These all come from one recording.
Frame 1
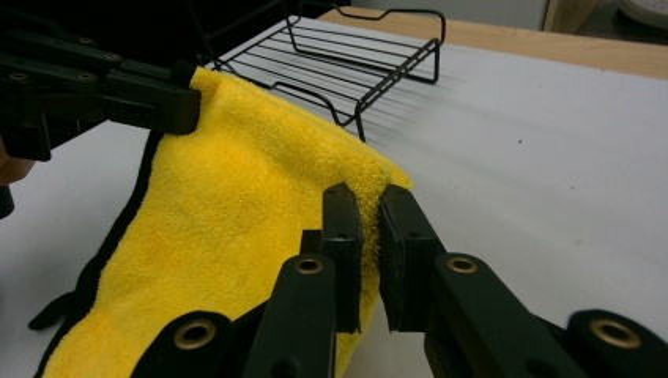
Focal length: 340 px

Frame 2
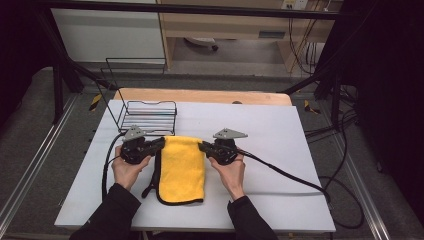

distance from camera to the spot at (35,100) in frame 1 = 13 cm
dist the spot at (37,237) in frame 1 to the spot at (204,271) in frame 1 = 22 cm
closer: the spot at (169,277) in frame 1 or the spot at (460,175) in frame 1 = the spot at (169,277) in frame 1
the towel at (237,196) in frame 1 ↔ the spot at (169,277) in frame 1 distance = 5 cm
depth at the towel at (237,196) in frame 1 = 16 cm
